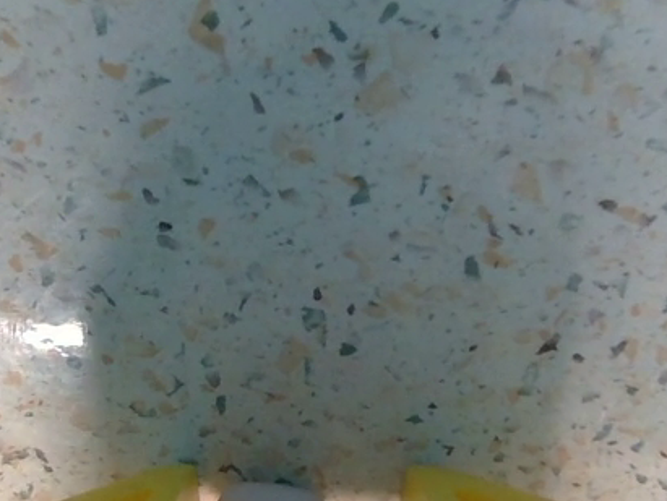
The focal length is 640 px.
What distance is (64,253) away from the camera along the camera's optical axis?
78 millimetres

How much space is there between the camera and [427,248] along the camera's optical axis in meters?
0.079

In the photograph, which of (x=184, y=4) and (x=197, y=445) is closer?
(x=184, y=4)

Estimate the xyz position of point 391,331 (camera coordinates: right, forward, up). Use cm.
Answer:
(0.7, 8.3, -1.0)

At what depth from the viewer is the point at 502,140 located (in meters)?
0.074

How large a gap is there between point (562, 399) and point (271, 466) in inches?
1.61

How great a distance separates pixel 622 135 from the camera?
0.075 m

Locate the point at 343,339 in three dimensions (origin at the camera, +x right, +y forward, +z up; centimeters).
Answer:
(0.1, 8.3, -1.2)

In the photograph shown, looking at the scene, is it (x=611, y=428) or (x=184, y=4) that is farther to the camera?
(x=611, y=428)

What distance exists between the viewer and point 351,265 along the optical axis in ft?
0.260

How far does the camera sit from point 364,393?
0.086 m

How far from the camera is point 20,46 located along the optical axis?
0.227ft

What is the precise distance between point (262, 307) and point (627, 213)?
0.150 feet

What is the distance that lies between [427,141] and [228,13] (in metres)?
0.026

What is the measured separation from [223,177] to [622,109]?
1.81 inches

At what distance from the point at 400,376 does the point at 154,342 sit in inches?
1.29

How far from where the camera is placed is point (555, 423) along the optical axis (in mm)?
88

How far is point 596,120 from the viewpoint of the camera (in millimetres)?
74

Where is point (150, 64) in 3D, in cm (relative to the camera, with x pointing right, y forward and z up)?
(-2.1, 7.0, 2.1)

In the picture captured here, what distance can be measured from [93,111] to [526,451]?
7.2 cm
